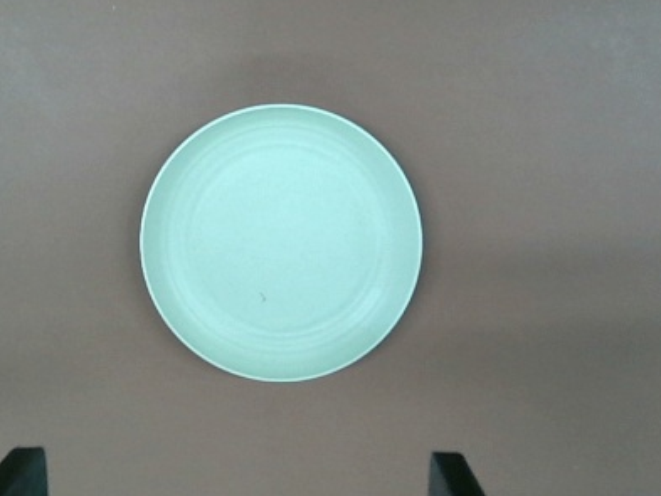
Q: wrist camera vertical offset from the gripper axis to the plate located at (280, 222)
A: 2.2 cm up.
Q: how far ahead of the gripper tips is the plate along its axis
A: About 37.7 cm.
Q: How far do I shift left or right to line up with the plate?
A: 0.9 cm to the right.
